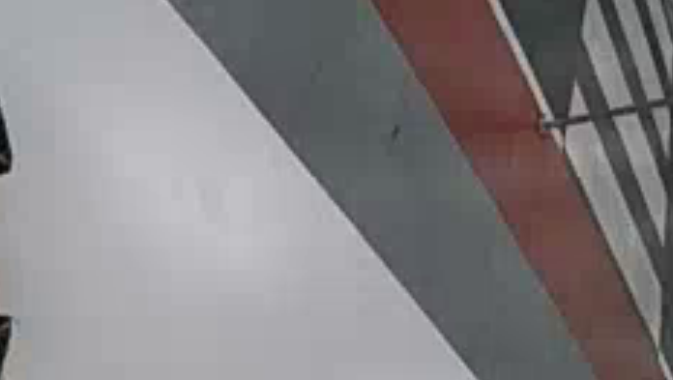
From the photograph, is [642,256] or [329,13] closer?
[329,13]

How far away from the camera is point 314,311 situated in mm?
405

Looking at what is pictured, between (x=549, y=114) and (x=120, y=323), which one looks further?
(x=549, y=114)

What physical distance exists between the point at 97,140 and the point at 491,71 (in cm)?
286.4

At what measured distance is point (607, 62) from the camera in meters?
4.769

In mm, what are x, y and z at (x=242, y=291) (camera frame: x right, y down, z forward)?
(-54, 58, 353)

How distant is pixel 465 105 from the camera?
270.8cm

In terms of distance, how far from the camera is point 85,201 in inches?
10.93

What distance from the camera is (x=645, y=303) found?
4859mm

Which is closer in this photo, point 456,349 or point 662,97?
point 456,349

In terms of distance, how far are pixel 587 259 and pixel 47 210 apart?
12.738 ft

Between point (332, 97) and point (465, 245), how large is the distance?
92.6cm

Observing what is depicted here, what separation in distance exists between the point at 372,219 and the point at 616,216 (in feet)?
9.905

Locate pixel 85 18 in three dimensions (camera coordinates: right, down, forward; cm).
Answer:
(-11.9, -8.2, 28.9)

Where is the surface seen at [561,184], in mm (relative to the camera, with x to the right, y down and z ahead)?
(1168, -20, 3593)

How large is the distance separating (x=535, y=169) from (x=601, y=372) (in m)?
1.359

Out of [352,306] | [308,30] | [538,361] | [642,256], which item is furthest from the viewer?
[642,256]

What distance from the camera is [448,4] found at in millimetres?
2698

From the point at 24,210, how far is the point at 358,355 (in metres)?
0.260

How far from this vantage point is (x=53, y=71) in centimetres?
27.3

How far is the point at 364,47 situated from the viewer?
2.095m

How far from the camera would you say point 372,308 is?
0.458 m

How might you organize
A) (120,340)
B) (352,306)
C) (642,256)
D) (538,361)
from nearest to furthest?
(120,340) < (352,306) < (538,361) < (642,256)
